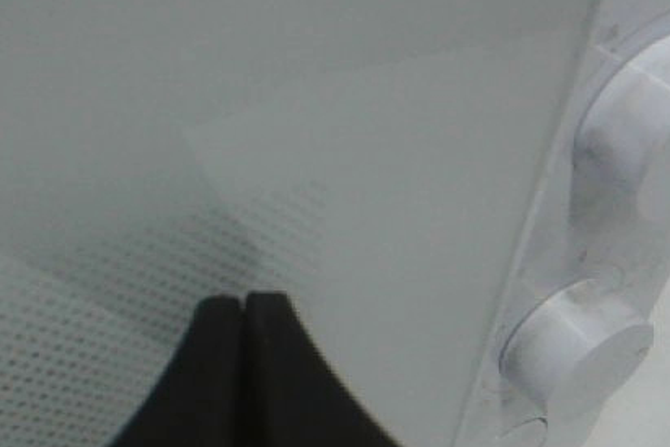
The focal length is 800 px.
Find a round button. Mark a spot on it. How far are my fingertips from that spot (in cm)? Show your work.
Where the fingertips would meet: at (244, 366), depth: about 12.1 cm
Round button: at (579, 346), depth: about 21.4 cm
Forward = object depth - fingertip depth = 21.4 - 12.1 = 9.3 cm
Right of the fingertips: about 8.9 cm
Down from the fingertips: about 1.9 cm
Distance = sqrt(forward^2 + right^2 + down^2) = sqrt(9.3^2 + 8.9^2 + 1.9^2) = 13.0 cm
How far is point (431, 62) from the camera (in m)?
0.121
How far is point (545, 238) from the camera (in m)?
0.209
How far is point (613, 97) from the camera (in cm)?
18.7
